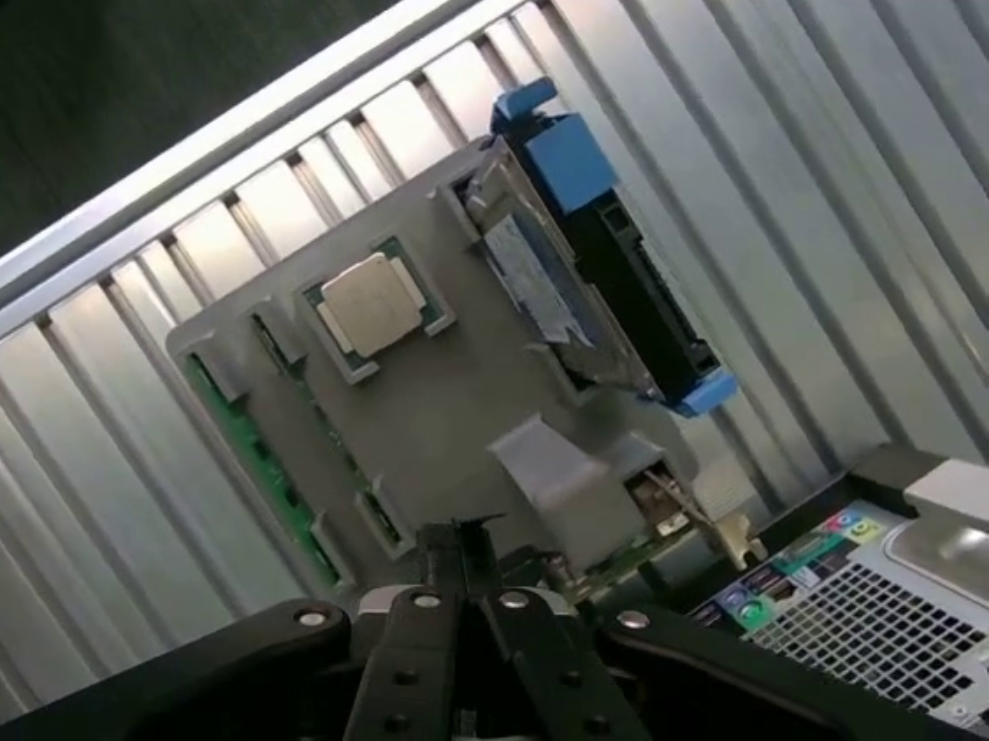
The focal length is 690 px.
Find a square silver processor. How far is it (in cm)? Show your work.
Pixel: (375, 302)
Edge pixels: (330, 330), (411, 280)
Size in pixels = √((411 - 330)² + (330 - 280)²) = 95 px
Physical size ≈ 4.8 cm
Distance = focal length × physical size / size in pixels = 690 × 4.8 / 95 = 34.9 cm
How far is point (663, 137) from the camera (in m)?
0.38
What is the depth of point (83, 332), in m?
0.37
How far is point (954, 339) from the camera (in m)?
0.39
